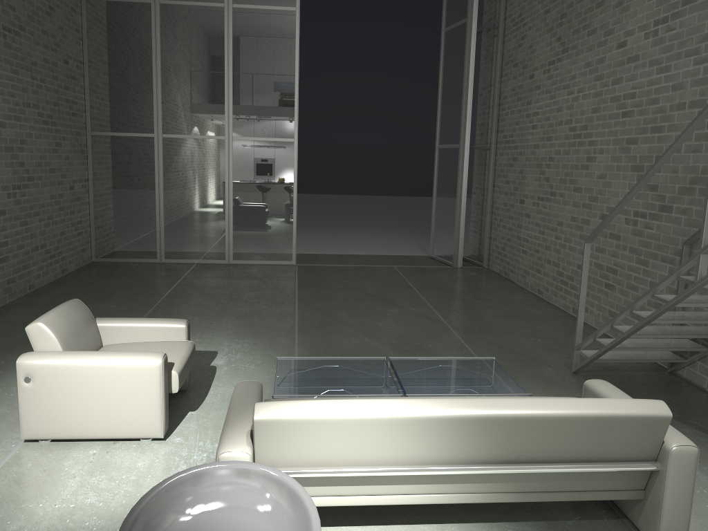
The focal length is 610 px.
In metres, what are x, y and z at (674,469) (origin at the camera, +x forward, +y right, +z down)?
(2.68, 1.40, 0.89)

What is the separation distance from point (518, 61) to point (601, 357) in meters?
5.60

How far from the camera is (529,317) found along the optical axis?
7046 millimetres

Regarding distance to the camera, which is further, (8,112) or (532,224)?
(532,224)

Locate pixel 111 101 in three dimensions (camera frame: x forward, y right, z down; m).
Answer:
(9.41, -3.72, -2.51)

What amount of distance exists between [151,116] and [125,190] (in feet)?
4.03

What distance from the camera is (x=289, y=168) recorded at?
9816 mm

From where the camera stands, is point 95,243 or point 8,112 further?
point 95,243

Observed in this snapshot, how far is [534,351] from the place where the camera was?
5758 mm

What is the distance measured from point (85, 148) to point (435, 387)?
299 inches

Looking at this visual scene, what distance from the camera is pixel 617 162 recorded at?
20.6 feet

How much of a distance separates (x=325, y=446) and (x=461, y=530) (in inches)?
34.1

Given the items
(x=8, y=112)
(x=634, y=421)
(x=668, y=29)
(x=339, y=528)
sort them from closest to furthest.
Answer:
1. (x=634, y=421)
2. (x=339, y=528)
3. (x=668, y=29)
4. (x=8, y=112)

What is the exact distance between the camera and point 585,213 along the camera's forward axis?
6948 mm

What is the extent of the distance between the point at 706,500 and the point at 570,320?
12.6ft

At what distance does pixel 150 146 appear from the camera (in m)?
9.57

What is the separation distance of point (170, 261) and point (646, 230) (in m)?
7.04

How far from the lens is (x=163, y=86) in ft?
31.0

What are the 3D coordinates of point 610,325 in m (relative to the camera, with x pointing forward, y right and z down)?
(4.60, 1.92, 0.45)

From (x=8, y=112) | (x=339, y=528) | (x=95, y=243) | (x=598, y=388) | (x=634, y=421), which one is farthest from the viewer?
(x=95, y=243)

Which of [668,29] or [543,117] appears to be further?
[543,117]

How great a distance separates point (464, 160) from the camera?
10046 millimetres

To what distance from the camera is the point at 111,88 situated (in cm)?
937
